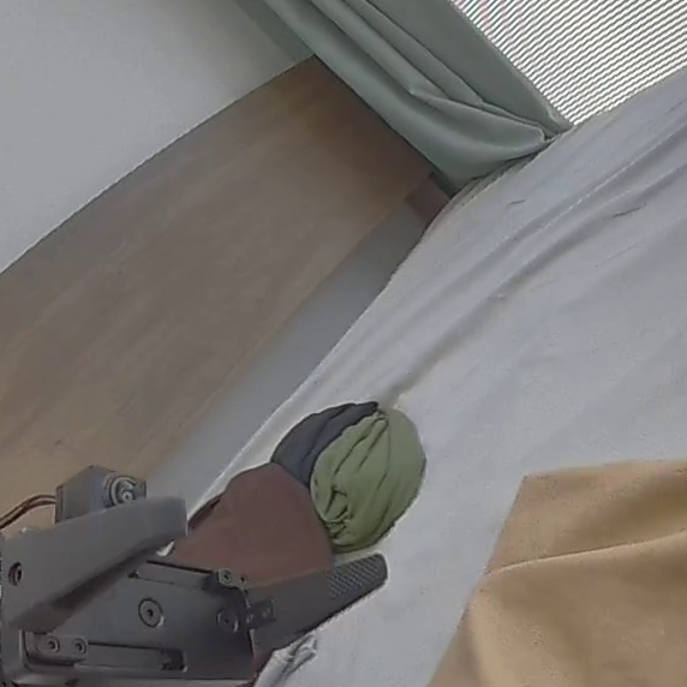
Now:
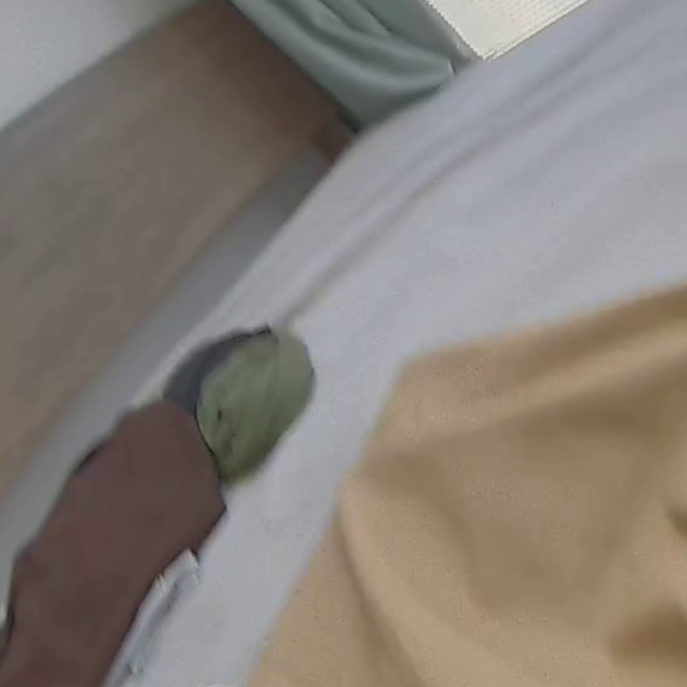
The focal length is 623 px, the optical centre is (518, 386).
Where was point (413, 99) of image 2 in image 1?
[507, 165]
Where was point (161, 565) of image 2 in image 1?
[284, 638]
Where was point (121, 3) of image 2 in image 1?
[223, 67]
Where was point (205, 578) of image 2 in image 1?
[323, 647]
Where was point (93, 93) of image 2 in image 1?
[199, 154]
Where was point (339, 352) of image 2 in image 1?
[449, 438]
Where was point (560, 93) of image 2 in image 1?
[655, 182]
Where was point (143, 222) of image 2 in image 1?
[247, 280]
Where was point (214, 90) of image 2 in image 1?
[314, 152]
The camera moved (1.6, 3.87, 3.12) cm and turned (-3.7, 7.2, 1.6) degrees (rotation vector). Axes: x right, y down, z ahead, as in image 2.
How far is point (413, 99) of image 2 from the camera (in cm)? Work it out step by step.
Match in image 1: (507, 165)
Lens distortion: too large to triangulate
Estimated depth ≈ 118.4 cm
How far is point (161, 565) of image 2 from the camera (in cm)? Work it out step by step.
Match in image 1: (284, 638)
Lens distortion: too large to triangulate
Estimated depth ≈ 37.9 cm
